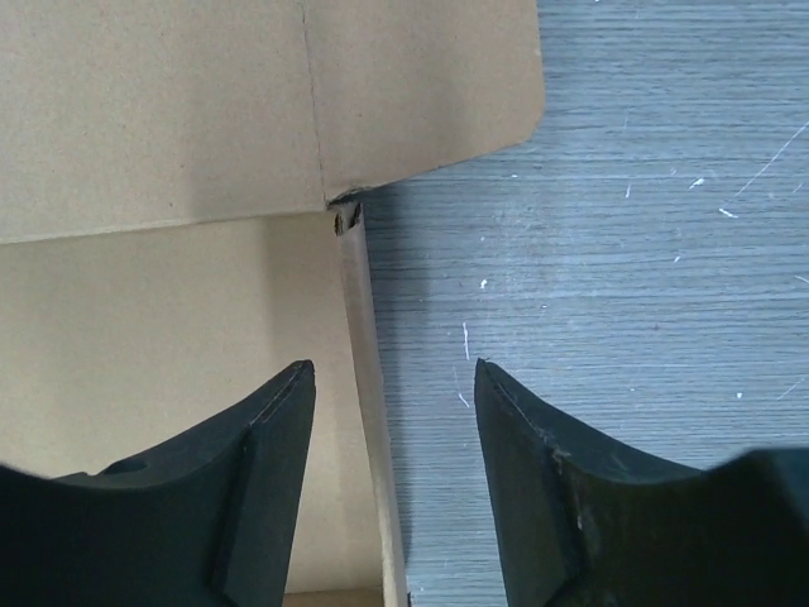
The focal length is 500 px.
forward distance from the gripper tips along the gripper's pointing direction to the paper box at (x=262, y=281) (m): 0.05
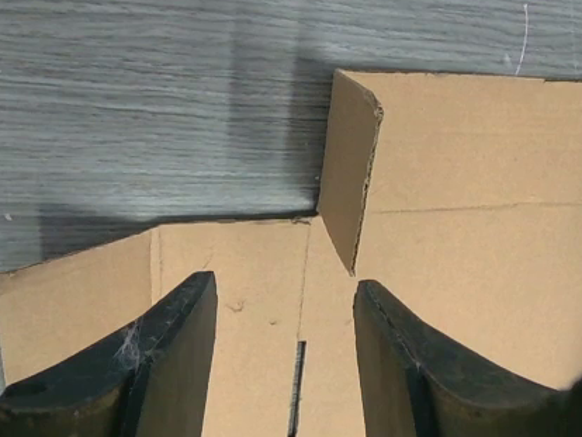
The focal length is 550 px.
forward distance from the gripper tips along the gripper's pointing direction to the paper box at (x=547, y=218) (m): 0.09
